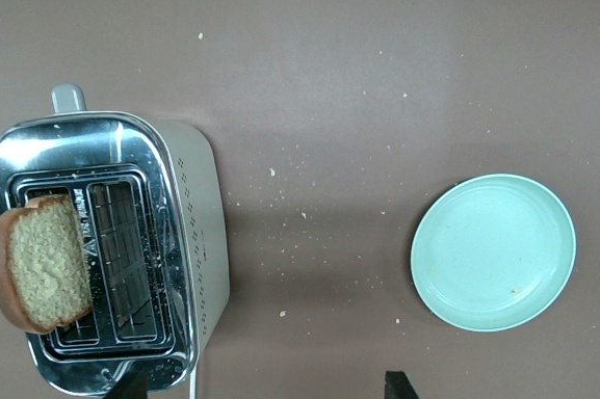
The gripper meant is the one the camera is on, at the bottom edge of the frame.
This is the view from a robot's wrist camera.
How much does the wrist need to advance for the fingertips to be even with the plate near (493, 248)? 13.4 in.
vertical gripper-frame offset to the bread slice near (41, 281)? 0.3 in up.
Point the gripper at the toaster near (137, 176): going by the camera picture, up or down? I'd say up.
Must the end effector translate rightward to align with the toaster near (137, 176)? Nope.
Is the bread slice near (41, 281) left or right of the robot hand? Left, judging by the image.
